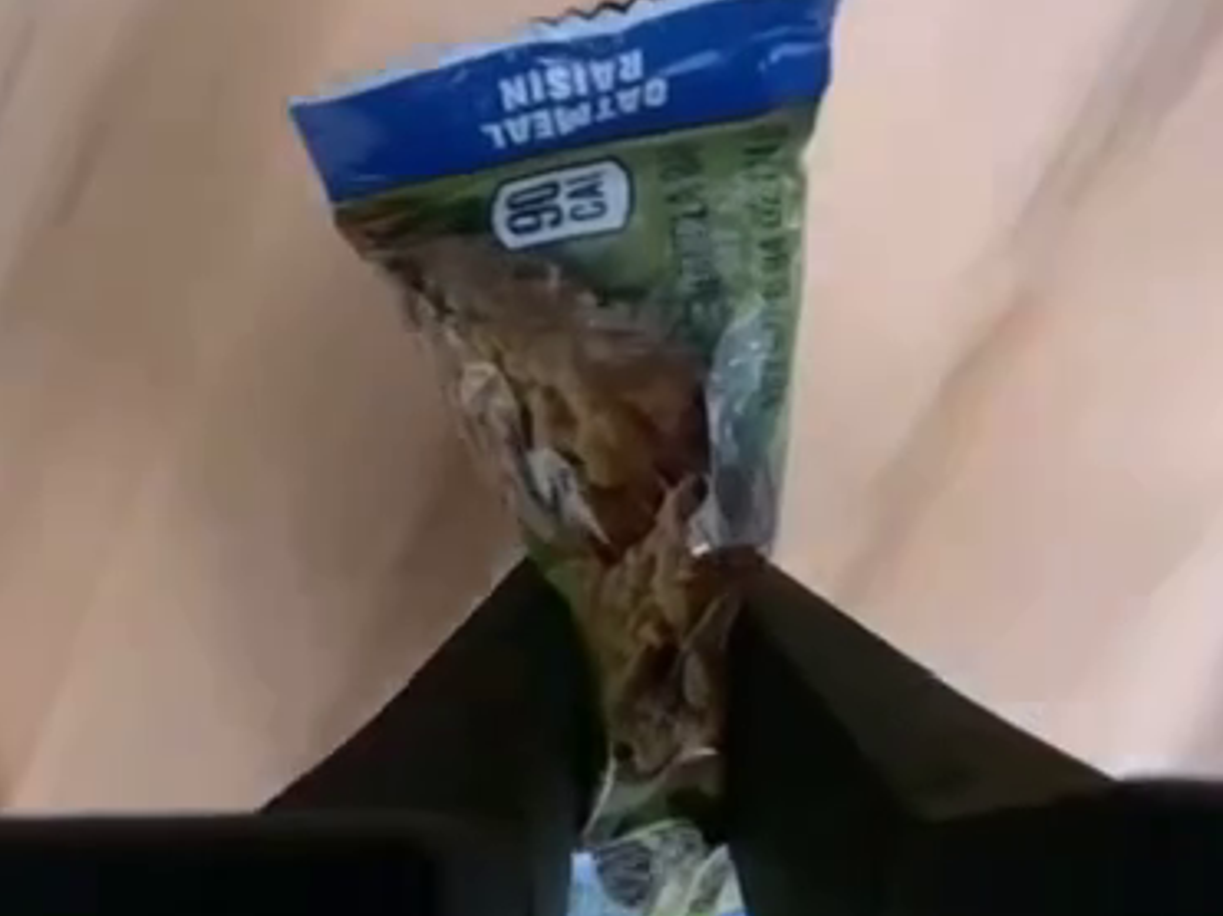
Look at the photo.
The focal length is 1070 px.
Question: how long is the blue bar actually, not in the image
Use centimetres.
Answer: about 4.0 cm

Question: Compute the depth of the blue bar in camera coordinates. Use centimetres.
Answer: about 7.7 cm

